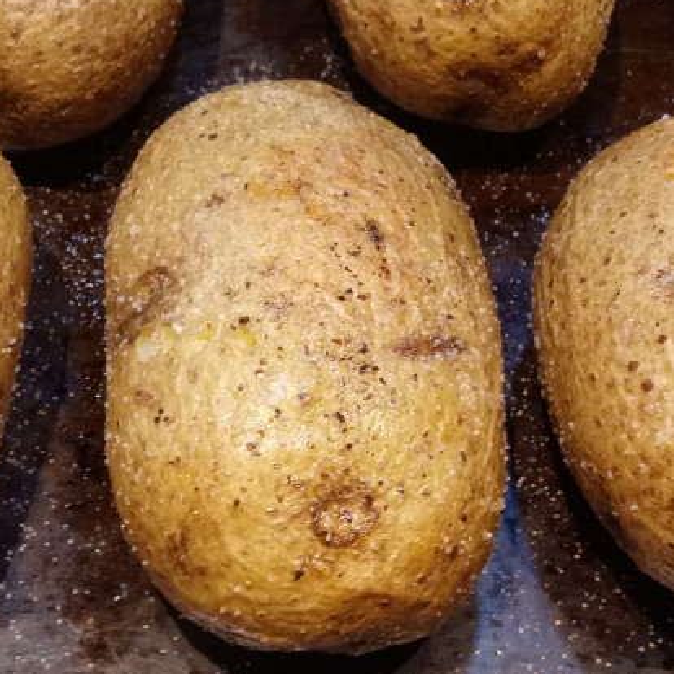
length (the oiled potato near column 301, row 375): 0.103 metres.
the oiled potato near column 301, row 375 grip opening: 0.071 metres.
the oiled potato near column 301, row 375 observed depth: 0.327 metres.
